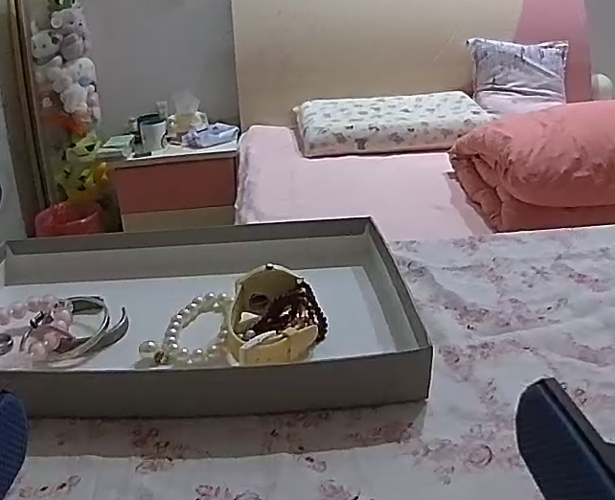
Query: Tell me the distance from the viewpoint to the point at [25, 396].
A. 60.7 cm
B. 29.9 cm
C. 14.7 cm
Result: B
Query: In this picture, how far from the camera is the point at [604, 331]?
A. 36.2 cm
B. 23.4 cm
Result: A
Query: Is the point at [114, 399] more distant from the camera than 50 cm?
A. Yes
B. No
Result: B
